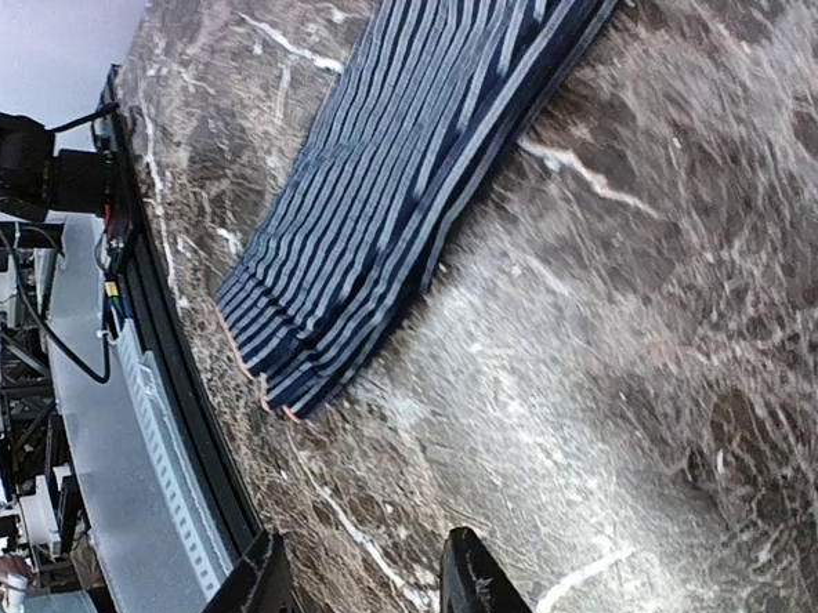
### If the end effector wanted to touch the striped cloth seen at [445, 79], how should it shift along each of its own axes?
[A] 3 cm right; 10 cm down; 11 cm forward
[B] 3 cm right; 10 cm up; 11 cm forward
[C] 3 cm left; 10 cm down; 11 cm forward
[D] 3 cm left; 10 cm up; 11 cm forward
[B]

